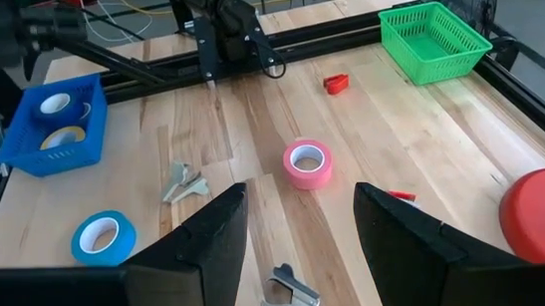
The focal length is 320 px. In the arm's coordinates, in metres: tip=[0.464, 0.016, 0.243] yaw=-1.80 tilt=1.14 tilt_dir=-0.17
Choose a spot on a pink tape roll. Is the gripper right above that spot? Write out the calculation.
Pink tape roll: pixel (307, 163)
Where the gripper would land: below the picture
Gap right in the picture ≈ -0.001 m
Gap up in the picture ≈ 0.214 m
Picture right, in the arm's axes = (cos(yaw), sin(yaw)) = (cos(-1.80), sin(-1.80)) = (-0.227, -0.974)
Picture up, in the arm's axes = (-sin(yaw), cos(yaw)) = (0.974, -0.227)
Move = gap right × picture right + gap up × picture up = -0.001 × (-0.227, -0.974) + 0.214 × (0.974, -0.227) = (0.209, -0.048) m
Goal = tip + move = (0.464, 0.016) + (0.209, -0.048) = (0.673, -0.032) m
Distance to move = √(0.209² + (-0.048)²) = 0.214 m
Lined up (within 0.02 m)? 0.214 ≥ 0.02, so no
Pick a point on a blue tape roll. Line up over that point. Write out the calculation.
Blue tape roll: pixel (102, 236)
Where the gripper would land: below the picture
Gap right in the picture ≈ -0.253 m
Gap up in the picture ≈ 0.123 m
Picture right, in the arm's axes = (cos(yaw), sin(yaw)) = (cos(-1.80), sin(-1.80)) = (-0.227, -0.974)
Picture up, in the arm's axes = (-sin(yaw), cos(yaw)) = (0.974, -0.227)
Move = gap right × picture right + gap up × picture up = -0.253 × (-0.227, -0.974) + 0.123 × (0.974, -0.227) = (0.177, 0.219) m
Goal = tip + move = (0.464, 0.016) + (0.177, 0.219) = (0.641, 0.235) m
Distance to move = √(0.177² + 0.219²) = 0.282 m
Lined up before moving (within 0.02 m)? 0.282 ≥ 0.02, so no
